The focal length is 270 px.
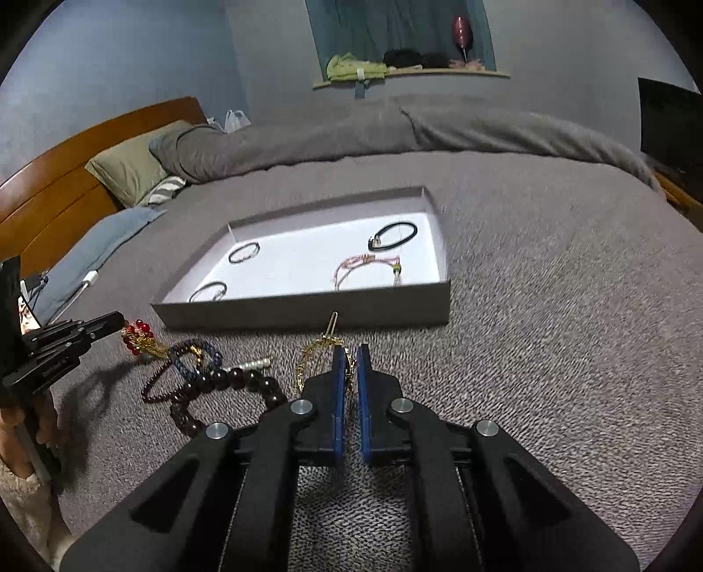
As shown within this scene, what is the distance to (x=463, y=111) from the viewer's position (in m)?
0.563

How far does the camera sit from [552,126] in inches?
18.10

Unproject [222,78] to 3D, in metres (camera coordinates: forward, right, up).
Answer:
(1.562, -1.049, 1.755)

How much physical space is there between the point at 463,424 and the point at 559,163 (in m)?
0.642

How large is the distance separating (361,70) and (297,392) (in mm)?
2280

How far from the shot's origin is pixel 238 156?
2.696ft

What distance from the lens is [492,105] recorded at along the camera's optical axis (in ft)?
2.823

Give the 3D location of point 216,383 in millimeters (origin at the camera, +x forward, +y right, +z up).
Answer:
(176, -97, -70)

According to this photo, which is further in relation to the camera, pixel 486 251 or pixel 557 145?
pixel 557 145

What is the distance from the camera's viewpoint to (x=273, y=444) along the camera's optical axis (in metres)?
0.060

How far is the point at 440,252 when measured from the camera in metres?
0.219

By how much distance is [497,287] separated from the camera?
0.643ft

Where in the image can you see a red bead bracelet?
[137, 336]

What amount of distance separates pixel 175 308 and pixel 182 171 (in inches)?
39.73

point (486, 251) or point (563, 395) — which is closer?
point (563, 395)

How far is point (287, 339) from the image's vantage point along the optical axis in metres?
0.204

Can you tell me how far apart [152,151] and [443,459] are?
1.424m

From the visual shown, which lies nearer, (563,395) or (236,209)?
(563,395)
